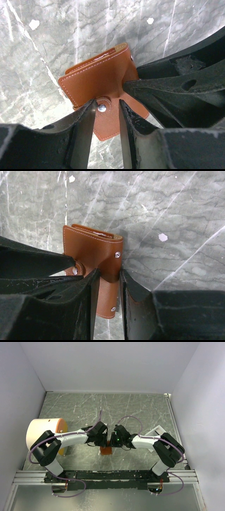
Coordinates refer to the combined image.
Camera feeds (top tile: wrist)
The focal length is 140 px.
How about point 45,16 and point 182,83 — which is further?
point 45,16

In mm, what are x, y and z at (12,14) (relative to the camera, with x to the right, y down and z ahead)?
(-79, -57, 108)

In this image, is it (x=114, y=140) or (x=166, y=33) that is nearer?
(x=166, y=33)

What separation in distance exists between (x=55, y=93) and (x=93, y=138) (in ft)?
0.294

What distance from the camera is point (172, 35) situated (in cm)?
16.2

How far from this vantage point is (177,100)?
10.6 centimetres

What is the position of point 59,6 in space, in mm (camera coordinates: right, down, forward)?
(-44, -67, 115)

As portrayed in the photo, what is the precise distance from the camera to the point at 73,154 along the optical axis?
0.063 metres

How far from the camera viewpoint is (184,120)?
106mm

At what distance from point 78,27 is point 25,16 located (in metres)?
0.043

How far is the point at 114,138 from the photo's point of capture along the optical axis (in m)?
0.210

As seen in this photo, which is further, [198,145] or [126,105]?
[126,105]

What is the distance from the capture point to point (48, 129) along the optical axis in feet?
0.233

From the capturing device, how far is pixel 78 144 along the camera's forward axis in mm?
70

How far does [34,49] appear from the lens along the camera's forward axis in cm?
12.3

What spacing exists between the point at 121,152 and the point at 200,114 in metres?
0.065

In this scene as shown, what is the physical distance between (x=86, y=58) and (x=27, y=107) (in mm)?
82
